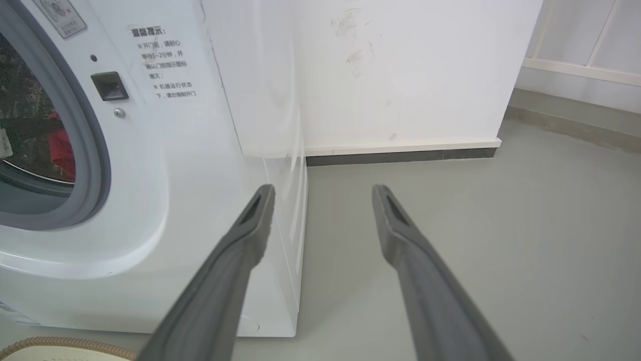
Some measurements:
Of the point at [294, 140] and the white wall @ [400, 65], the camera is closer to the point at [294, 140].
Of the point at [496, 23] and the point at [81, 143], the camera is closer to the point at [81, 143].
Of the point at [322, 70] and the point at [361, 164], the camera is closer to the point at [322, 70].
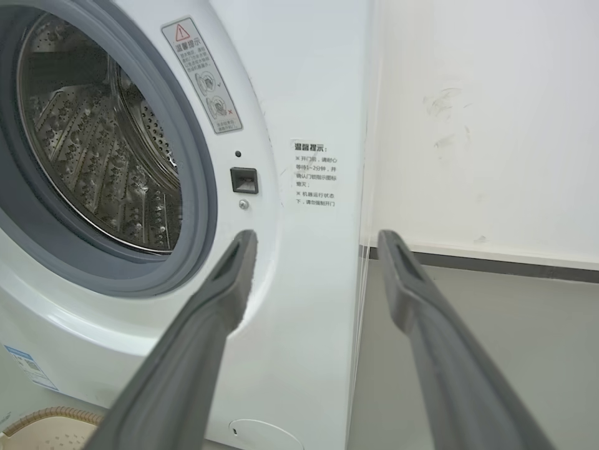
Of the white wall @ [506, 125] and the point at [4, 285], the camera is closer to the point at [4, 285].
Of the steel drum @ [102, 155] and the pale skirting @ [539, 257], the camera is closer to the steel drum.
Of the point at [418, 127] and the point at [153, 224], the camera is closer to the point at [153, 224].
